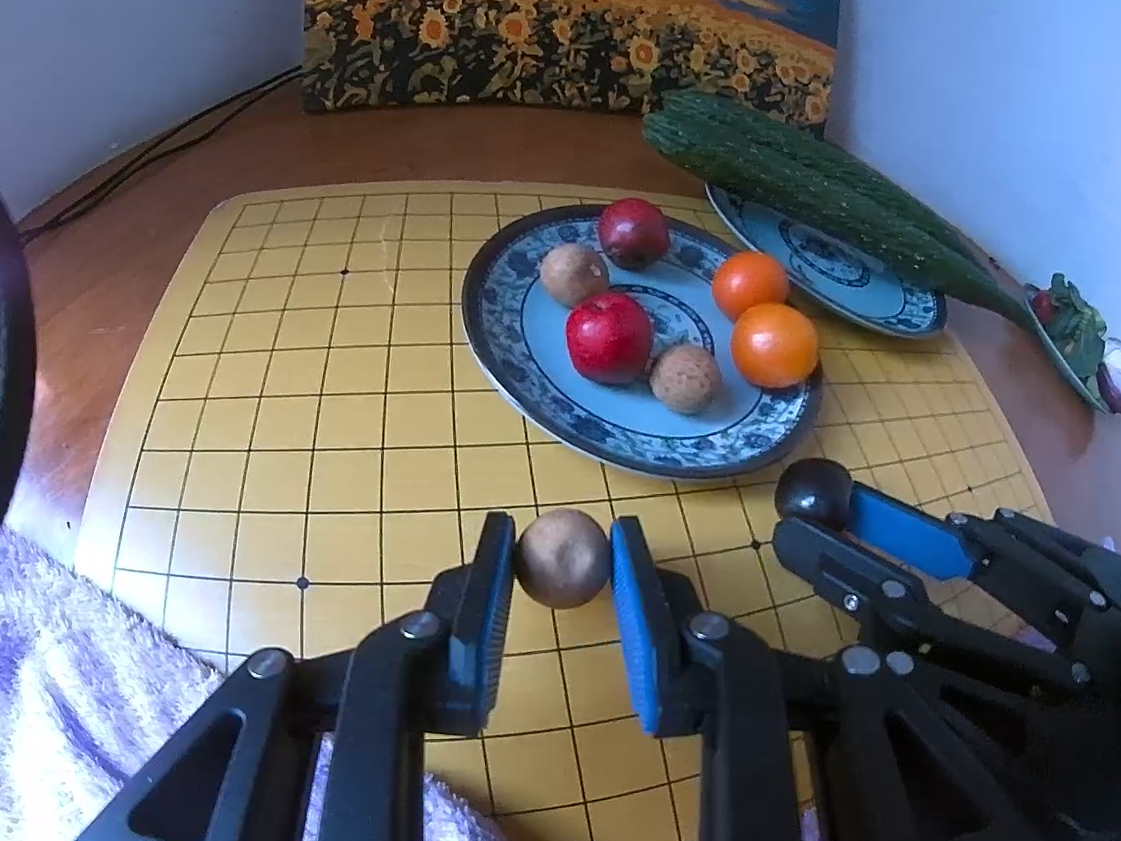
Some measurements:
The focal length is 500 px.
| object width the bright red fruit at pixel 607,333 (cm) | 2.9 |
